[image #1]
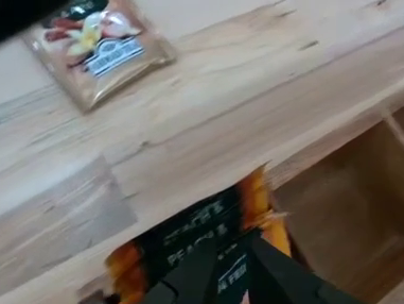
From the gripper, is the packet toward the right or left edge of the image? Left
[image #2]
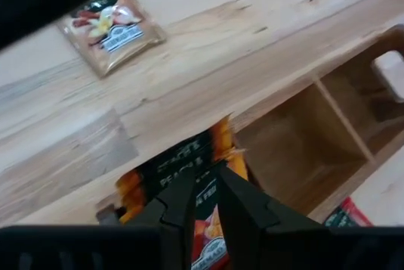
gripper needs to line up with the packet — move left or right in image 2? Left
